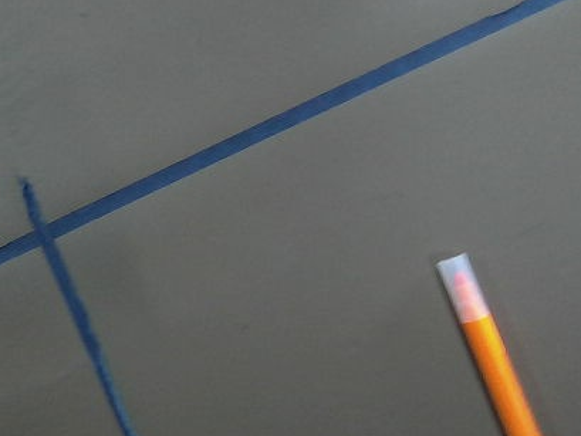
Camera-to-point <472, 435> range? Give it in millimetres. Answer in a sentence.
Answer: Its depth is about 367 mm.
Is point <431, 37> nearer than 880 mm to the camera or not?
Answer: yes
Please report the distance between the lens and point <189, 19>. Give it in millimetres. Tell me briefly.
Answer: Roughly 395 mm from the viewpoint.
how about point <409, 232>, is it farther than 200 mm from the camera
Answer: yes
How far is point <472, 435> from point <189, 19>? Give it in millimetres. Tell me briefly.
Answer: Somewhere around 290 mm.
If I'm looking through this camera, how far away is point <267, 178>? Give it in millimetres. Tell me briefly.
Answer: 386 mm or so.
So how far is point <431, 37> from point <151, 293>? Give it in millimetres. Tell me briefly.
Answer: 220 mm
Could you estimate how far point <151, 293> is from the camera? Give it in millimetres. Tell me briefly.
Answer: 390 mm or so.
